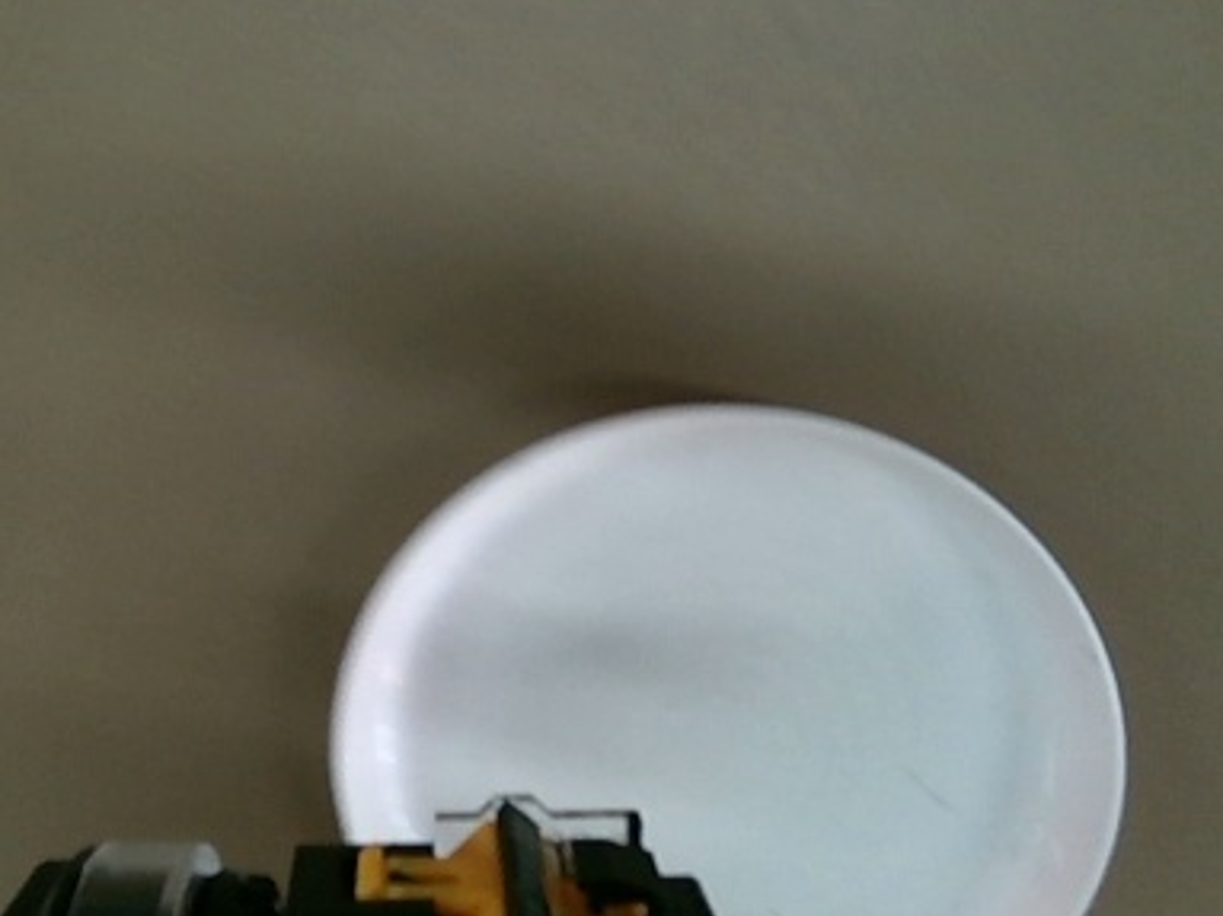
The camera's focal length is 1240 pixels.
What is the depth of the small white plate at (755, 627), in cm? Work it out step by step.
True size ≈ 18.1 cm
Opposite edges: (404, 551), (1111, 838)
Size in the image = √((1111 - 404)² + (838 - 551)²) = 763 px
Distance = focal length × true size / size in the image = 1240 × 18.1 / 763 = 29.4 cm
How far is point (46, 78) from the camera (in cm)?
28.7
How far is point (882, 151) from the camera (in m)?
0.269
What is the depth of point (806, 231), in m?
0.276
